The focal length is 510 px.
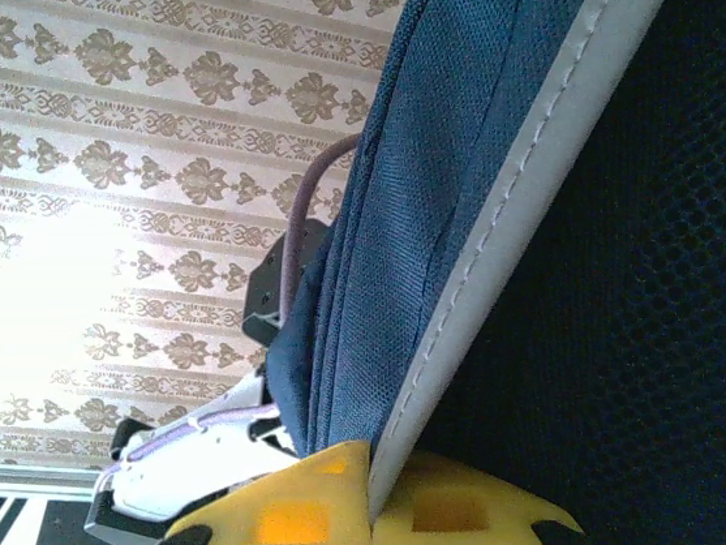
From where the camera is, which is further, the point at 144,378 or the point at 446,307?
the point at 144,378

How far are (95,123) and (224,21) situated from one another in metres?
0.220

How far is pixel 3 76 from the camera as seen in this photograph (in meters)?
0.643

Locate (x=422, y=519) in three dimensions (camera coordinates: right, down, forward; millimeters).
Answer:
(8, 35, 72)

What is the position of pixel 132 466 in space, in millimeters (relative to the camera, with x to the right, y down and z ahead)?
(-183, 153, 401)

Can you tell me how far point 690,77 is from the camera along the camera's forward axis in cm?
7.7

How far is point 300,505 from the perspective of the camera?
7.1 cm

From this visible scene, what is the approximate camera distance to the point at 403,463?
74 mm

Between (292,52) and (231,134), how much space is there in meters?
0.139

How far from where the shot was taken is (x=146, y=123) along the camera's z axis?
686 mm

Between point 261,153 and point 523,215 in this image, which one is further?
point 261,153

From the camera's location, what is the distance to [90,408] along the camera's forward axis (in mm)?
845

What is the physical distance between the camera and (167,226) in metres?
0.743

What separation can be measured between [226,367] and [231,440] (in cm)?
52.9

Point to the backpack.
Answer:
(464, 153)

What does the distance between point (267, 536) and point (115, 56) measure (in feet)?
2.389

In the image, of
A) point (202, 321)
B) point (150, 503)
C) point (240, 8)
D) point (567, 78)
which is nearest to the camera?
point (567, 78)

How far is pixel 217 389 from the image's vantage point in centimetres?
86.0
